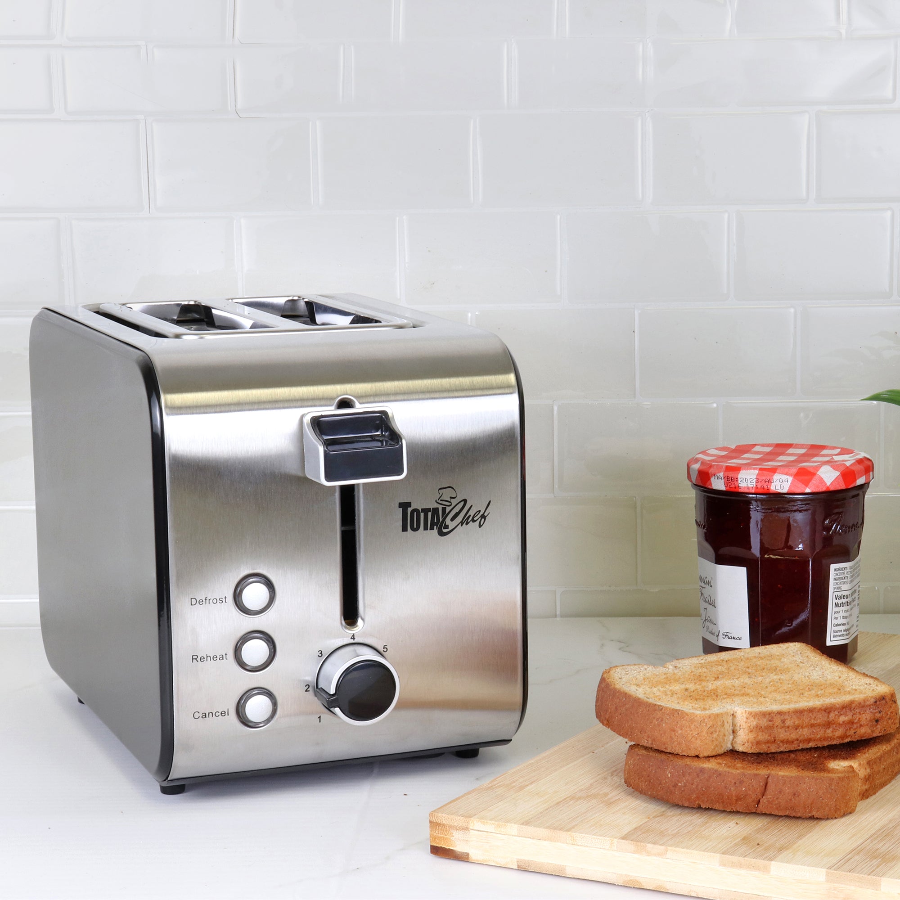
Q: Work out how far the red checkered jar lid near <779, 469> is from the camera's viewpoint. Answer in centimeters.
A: Around 90 centimeters.
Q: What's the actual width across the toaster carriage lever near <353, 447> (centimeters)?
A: Somewhere near 4 centimeters.
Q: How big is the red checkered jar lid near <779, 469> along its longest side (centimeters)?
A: That's around 9 centimeters.
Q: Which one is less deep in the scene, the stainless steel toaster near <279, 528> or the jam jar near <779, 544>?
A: The stainless steel toaster, by the look of it.
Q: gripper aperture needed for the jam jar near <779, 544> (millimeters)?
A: 79 millimeters or so.
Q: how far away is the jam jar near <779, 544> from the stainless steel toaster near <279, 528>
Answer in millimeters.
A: That's roughly 276 millimeters.
